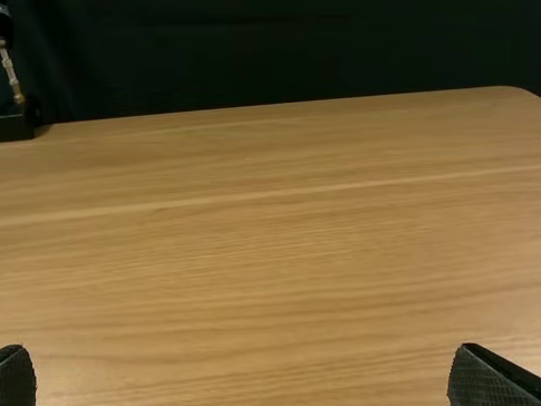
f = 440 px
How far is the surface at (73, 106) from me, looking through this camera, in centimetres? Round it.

69

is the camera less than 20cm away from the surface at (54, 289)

No

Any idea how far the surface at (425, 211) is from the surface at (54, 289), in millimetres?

322

